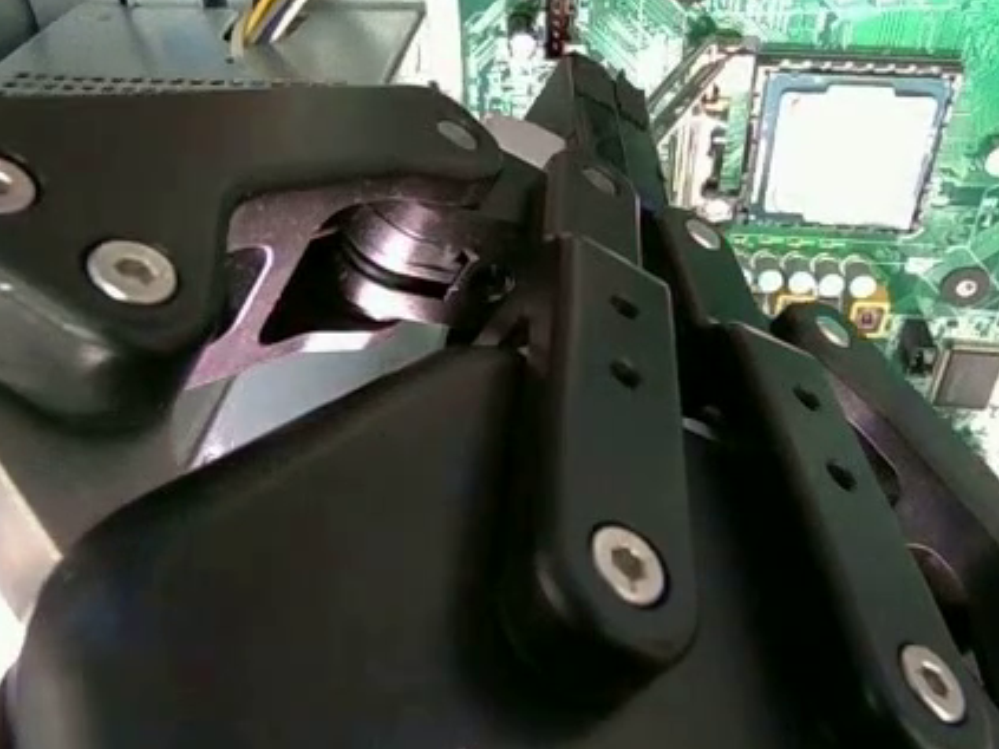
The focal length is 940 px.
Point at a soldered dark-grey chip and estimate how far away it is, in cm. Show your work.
Position in the image: (971, 369)
Edge pixels: (937, 373), (998, 379)
Size in pixels = sqrt((998 - 937)**2 + (379 - 373)**2) = 61 px
True size ~ 1.6 cm
Depth = focal length * true size / size in pixels = 940 * 1.6 / 61 = 24.7 cm
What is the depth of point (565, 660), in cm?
6.5
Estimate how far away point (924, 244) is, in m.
0.227
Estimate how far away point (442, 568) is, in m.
0.071
